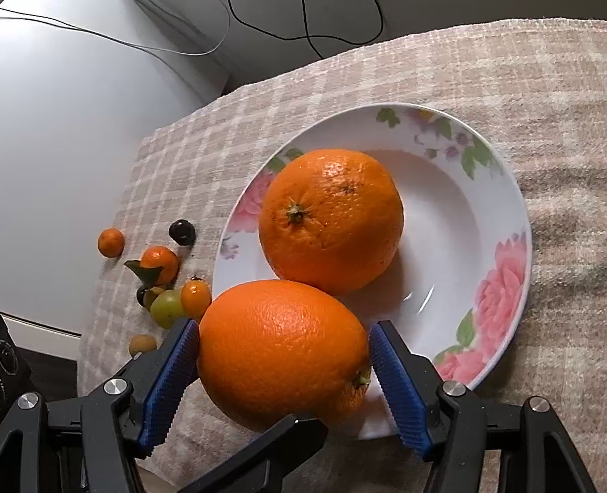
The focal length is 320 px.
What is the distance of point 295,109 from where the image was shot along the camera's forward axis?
0.27m

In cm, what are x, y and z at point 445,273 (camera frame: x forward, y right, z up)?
(14.4, 7.0, -1.3)

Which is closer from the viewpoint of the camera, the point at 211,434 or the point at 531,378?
the point at 531,378

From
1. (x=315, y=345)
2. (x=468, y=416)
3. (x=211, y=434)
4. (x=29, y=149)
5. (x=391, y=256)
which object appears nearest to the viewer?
(x=468, y=416)

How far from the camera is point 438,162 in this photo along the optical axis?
153 mm

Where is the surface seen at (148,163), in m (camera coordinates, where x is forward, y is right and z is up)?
(0.416, -0.225, 0.121)

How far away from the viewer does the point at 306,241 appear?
134 millimetres

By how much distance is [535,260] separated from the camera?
0.13 meters

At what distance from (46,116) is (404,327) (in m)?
0.54

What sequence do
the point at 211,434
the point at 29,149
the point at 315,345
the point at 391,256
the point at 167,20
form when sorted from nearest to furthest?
1. the point at 315,345
2. the point at 391,256
3. the point at 211,434
4. the point at 29,149
5. the point at 167,20

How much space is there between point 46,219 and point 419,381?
50.8 cm

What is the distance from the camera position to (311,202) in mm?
135

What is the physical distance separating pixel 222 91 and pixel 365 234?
656mm

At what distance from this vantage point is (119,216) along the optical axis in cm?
41.8

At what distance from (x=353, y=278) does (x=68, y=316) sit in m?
0.47

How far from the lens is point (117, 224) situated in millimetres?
414

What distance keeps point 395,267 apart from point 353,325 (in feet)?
0.22

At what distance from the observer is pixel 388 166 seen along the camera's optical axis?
176 mm

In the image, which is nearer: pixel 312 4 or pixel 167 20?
pixel 312 4

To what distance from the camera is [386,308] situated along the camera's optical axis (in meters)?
0.16

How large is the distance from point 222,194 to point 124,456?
0.26 meters

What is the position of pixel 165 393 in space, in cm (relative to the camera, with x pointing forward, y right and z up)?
(7.6, -3.8, -4.1)

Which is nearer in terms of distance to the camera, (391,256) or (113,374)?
(391,256)
